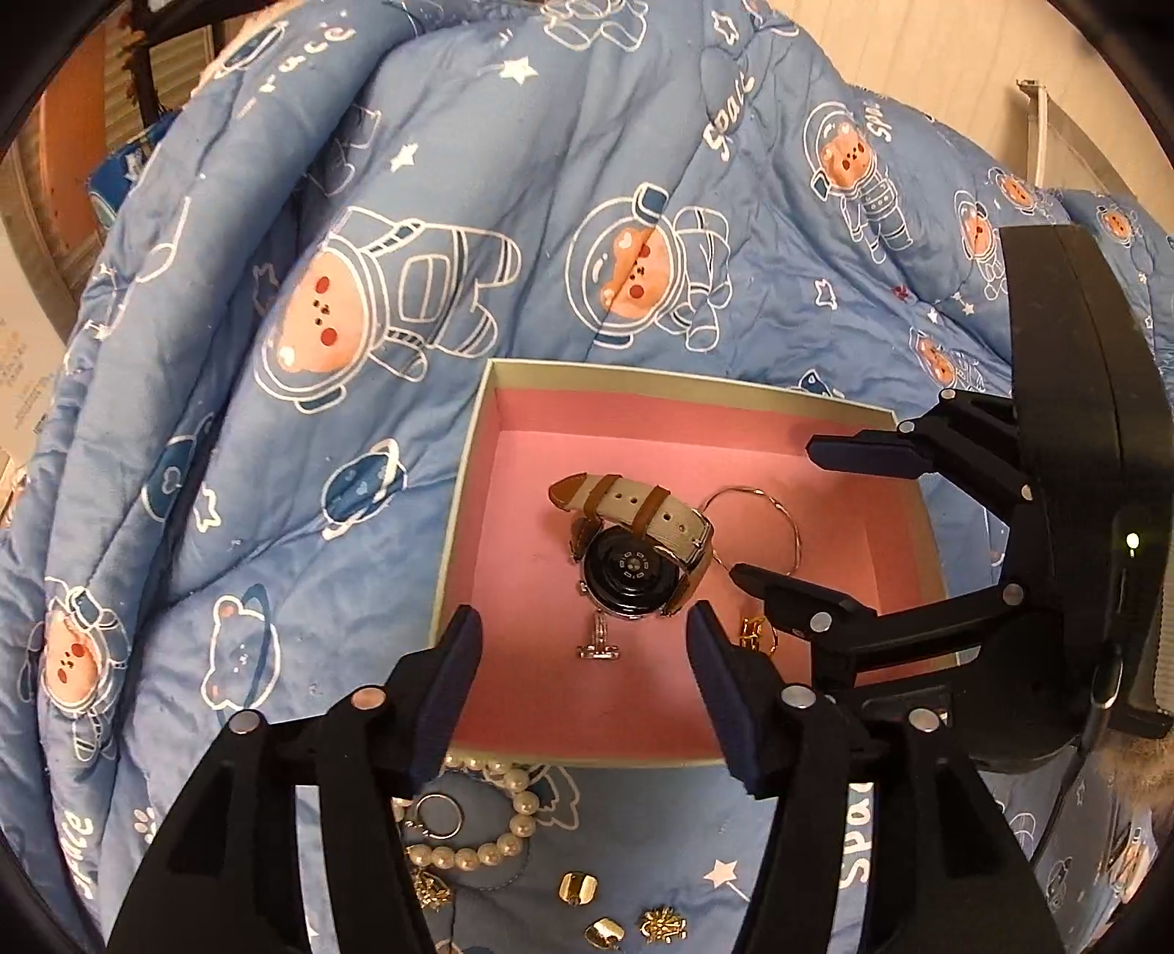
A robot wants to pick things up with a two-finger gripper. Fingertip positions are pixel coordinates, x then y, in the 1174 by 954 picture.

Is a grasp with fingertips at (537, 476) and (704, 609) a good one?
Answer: Yes

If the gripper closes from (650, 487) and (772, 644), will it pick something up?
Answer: No

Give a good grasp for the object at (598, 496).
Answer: [[536, 468], [708, 616]]

